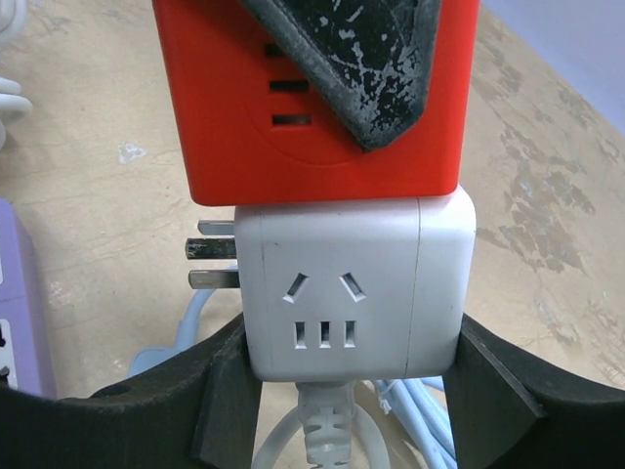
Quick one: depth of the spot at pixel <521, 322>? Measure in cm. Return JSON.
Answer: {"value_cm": 31.0}
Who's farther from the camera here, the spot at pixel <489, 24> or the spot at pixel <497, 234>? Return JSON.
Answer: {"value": "spot at pixel <489, 24>"}
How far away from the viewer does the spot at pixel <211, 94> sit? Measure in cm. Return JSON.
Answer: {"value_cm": 8.1}
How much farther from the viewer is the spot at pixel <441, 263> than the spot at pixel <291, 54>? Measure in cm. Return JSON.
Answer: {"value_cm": 2.6}
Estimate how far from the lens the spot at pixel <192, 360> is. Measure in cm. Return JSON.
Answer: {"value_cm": 9.7}
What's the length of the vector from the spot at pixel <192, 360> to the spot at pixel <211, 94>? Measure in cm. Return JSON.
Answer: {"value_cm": 5.7}
